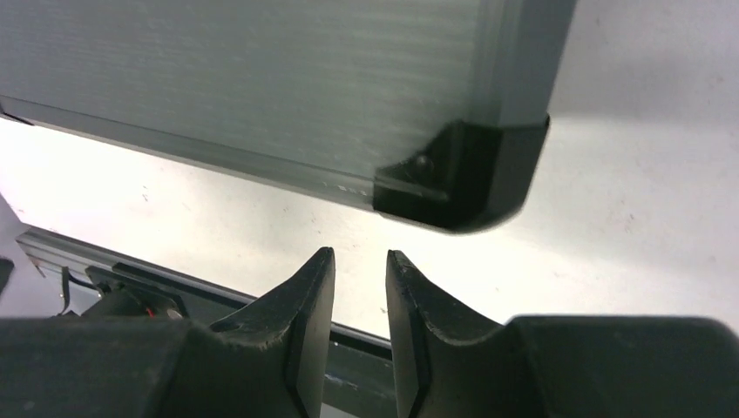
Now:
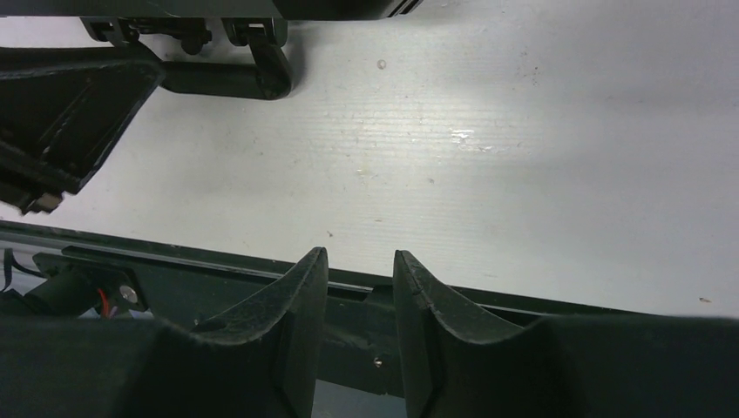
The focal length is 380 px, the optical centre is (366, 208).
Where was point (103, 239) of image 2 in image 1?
[152, 266]
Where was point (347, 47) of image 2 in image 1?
hidden
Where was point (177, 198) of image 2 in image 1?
[228, 249]
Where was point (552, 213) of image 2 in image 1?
hidden
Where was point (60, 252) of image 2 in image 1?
[110, 268]
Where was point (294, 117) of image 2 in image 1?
[357, 209]
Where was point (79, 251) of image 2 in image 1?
[128, 270]
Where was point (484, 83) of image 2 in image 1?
[569, 219]
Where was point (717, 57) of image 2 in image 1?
out of view
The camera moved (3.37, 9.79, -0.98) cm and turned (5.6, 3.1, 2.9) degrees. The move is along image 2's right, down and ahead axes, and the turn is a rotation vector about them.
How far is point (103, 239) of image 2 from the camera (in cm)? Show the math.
Match in image 1: (152, 266)
Lens distortion: small
Without the rotation = (152, 266) rotated by (-5.6, -3.1, -2.9) degrees = (123, 319)
Parallax in y = 319 - 239 = 80 px
Pixels from centre = 319 - 208 = 111 px
Depth = (focal length · move down - pixels from centre · move ahead) / parallax = (380 · 9.79 - 111 · (-0.98)) / 80 = (3720.2 - (-108.78)) / 80 = 3828.98 / 80 = 47.9 cm
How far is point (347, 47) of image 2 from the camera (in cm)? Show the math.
Match in image 1: hidden, so can't triangulate
Depth by eye ≈ 24.8 cm
